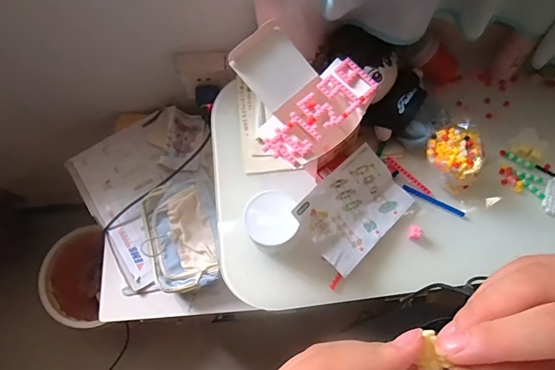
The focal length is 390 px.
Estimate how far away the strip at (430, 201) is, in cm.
60.3
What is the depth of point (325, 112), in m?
0.524
